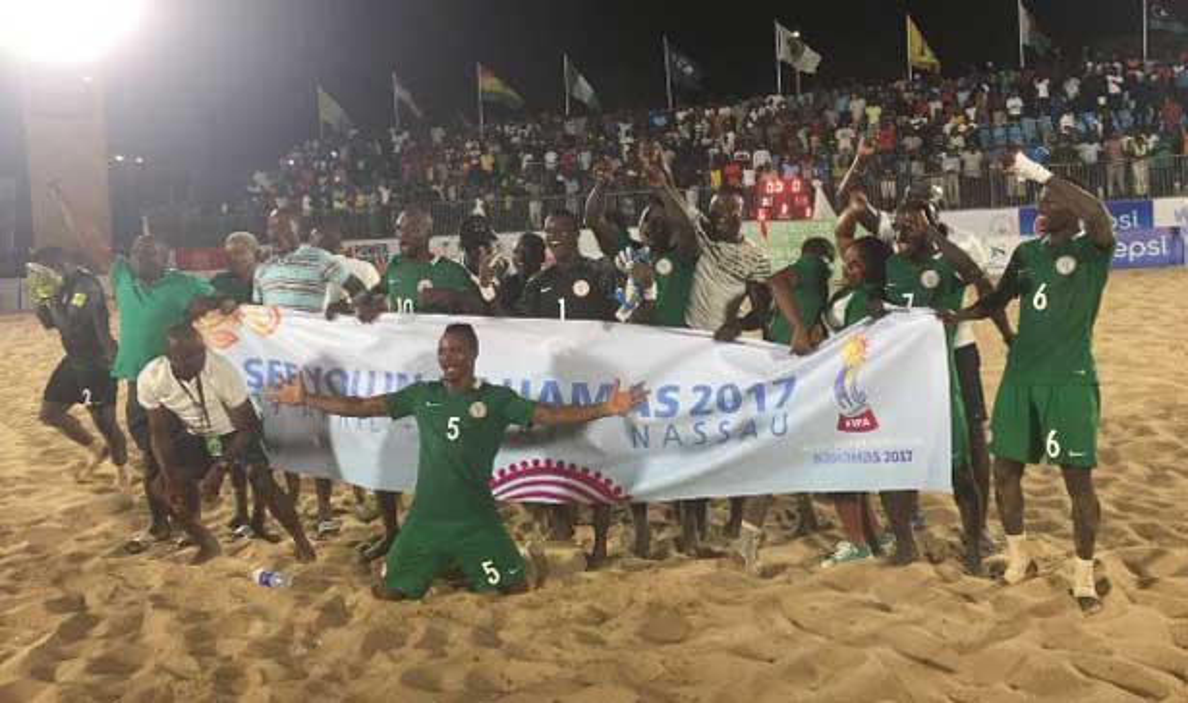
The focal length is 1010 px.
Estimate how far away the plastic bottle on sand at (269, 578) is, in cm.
499.2
